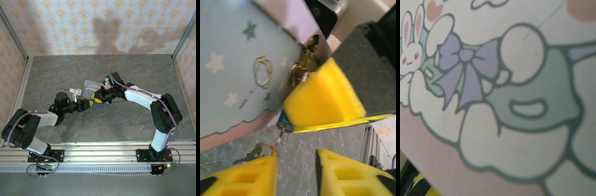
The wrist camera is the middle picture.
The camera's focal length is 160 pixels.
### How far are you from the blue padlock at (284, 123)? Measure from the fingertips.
25 mm

